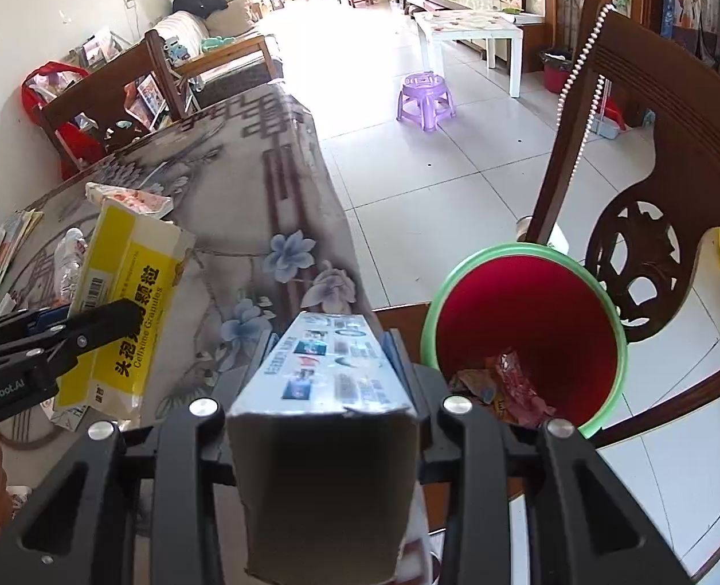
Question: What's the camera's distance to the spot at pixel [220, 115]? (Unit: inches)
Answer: Approximately 23.1 inches.

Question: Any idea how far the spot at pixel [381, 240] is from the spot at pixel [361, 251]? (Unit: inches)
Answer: The distance is about 3.5 inches.

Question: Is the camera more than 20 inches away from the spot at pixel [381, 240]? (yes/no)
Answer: Yes

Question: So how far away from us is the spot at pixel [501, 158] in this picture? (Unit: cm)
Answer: I'd estimate 146.0 centimeters.

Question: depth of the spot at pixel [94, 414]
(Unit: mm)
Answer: The camera is 245 millimeters from the spot at pixel [94, 414].

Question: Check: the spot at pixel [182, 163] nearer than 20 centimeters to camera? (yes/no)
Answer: No

